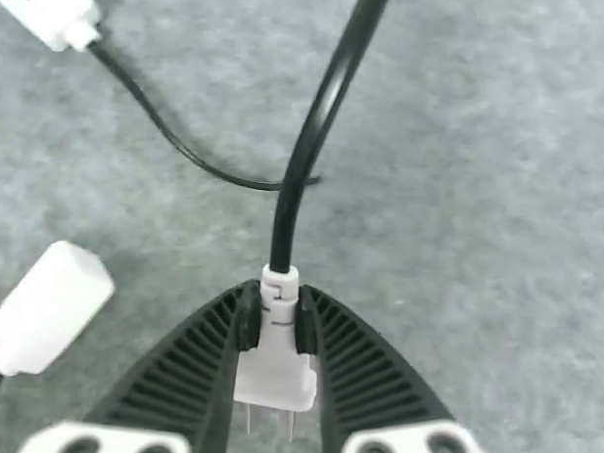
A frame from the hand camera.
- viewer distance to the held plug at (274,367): 4.8 inches.
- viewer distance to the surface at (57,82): 8.1 inches.
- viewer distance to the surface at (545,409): 10.0 inches.
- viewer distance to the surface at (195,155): 8.4 inches.
